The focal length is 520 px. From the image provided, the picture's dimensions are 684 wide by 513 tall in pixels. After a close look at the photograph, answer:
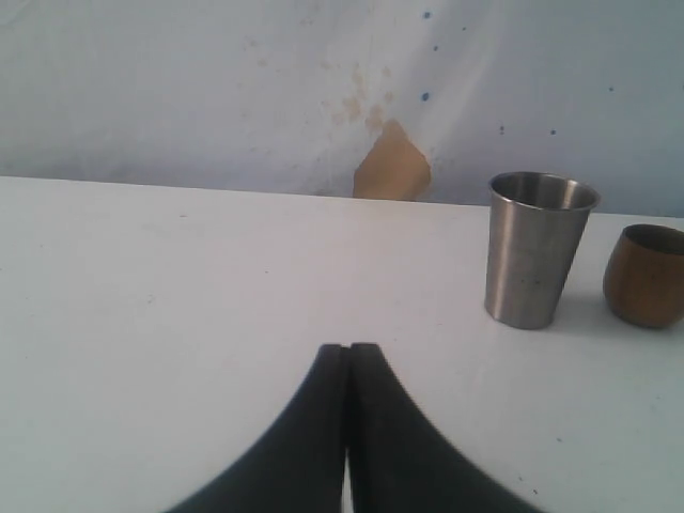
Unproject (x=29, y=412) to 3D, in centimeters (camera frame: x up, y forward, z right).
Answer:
(-12.5, 37.1, -21.7)

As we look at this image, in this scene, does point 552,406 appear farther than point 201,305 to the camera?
No

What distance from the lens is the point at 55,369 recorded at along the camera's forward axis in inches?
16.25

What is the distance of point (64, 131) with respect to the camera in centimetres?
82.4

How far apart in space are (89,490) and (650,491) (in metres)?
0.34

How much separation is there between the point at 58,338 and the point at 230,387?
16.6cm

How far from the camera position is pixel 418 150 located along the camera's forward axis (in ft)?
2.55

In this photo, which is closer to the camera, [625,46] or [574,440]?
[574,440]

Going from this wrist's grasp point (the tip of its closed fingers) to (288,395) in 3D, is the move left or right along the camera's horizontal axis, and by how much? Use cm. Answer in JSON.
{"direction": "left", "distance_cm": 4.0}

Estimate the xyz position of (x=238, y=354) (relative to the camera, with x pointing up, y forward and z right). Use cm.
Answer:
(-10.0, 43.5, -8.4)

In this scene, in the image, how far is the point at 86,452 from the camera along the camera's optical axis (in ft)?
1.12

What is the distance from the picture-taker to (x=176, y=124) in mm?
800

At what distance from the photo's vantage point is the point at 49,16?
0.74m

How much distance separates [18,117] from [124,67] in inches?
7.92

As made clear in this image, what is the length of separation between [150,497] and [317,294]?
9.75 inches

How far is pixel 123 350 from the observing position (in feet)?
1.43

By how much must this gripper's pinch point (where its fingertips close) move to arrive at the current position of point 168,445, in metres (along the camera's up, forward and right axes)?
(-0.107, 0.228, -0.114)

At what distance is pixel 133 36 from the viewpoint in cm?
74.6

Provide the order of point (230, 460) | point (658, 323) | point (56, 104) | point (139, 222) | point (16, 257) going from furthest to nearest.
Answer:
1. point (56, 104)
2. point (139, 222)
3. point (16, 257)
4. point (658, 323)
5. point (230, 460)

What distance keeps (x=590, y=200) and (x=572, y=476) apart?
21.8 cm

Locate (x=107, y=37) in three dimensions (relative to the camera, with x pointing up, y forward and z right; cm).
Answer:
(27.5, 75.0, -32.9)

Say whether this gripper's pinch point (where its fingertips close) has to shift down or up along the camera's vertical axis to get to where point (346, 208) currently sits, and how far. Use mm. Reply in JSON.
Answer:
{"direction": "up", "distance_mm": 65}

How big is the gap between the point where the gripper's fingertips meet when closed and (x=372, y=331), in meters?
0.35

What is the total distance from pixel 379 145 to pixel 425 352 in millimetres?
409

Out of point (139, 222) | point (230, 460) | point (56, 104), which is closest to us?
point (230, 460)

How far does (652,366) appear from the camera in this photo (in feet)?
1.43

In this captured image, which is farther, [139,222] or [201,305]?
[139,222]
